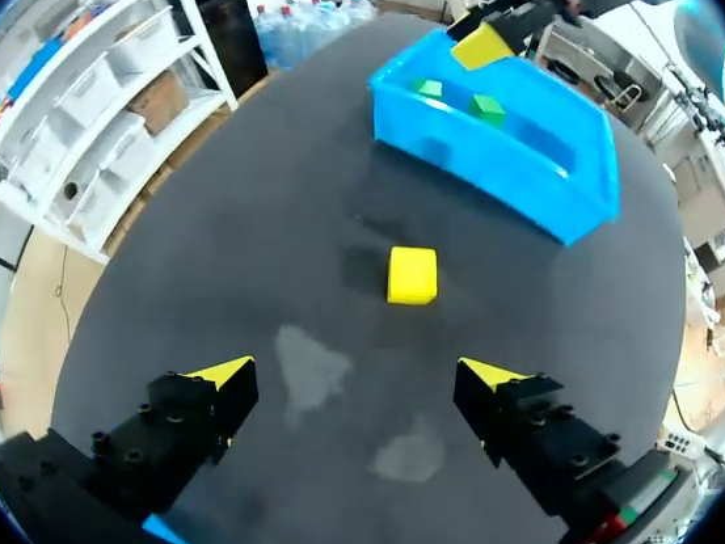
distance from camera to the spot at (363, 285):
20.8 cm
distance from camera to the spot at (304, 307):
20.2 cm
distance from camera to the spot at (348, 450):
16.9 cm
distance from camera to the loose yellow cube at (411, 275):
17.6 cm
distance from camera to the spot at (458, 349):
19.2 cm
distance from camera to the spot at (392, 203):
23.0 cm
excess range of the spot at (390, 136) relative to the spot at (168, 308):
3.4 cm
